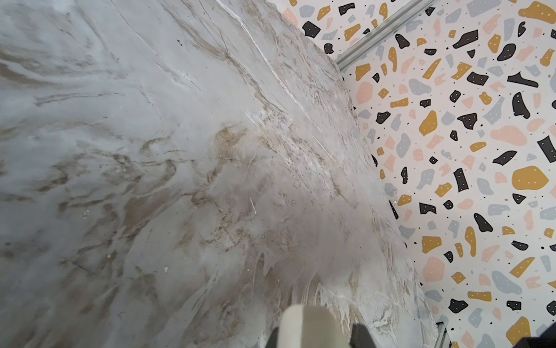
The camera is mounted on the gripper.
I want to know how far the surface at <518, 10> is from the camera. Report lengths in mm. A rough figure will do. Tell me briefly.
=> Roughly 580 mm.
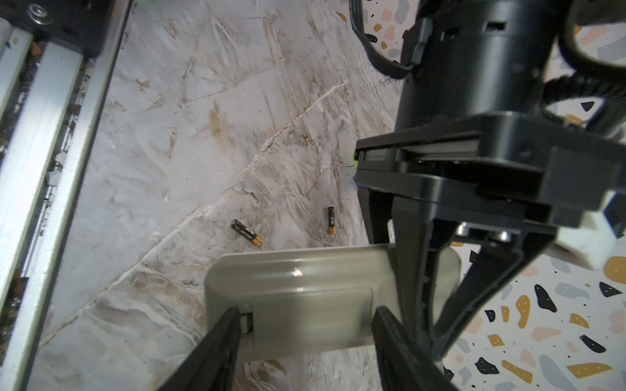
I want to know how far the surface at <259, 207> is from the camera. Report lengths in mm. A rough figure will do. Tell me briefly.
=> Roughly 292 mm.
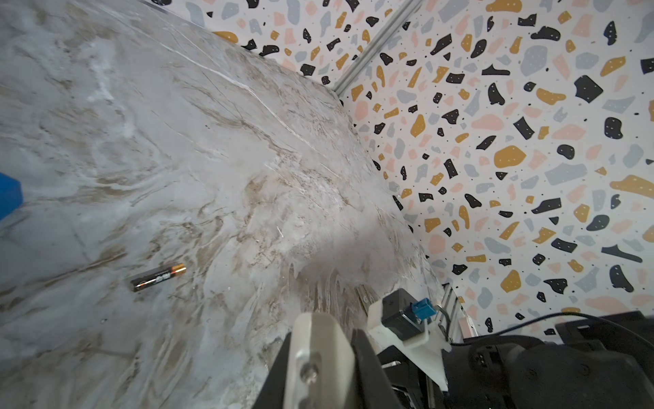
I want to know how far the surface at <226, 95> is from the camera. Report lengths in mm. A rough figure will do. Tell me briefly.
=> Roughly 399 mm.
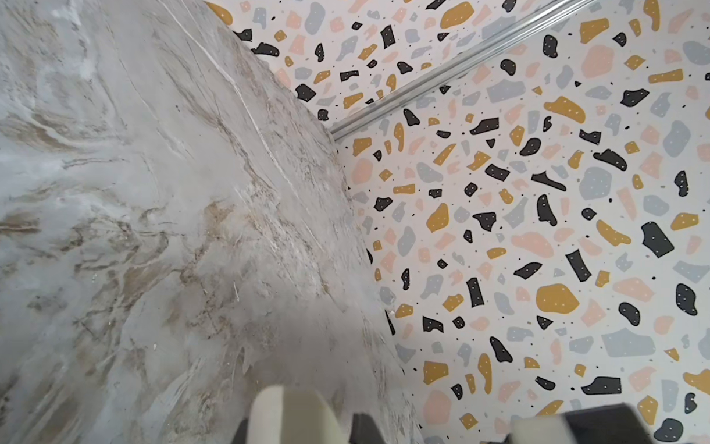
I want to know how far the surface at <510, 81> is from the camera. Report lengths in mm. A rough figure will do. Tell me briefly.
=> Roughly 876 mm.
